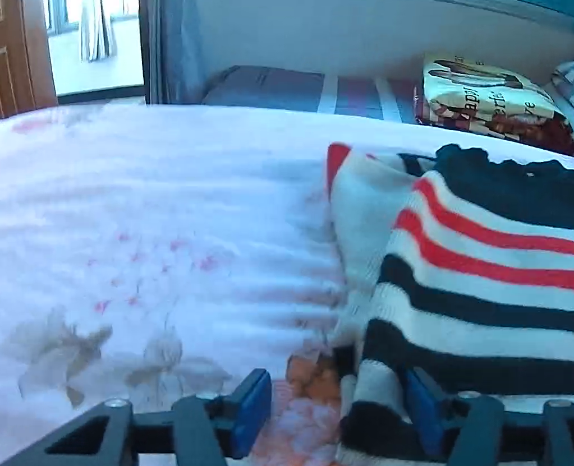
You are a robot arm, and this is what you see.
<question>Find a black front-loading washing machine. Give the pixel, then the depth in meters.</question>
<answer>not in this picture</answer>
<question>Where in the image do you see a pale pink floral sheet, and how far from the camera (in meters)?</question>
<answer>(123, 258), 0.228 m</answer>
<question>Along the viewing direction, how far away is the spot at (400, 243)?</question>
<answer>approximately 0.200 m</answer>
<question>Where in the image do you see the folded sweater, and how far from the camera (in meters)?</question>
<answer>(560, 292), 0.192 m</answer>
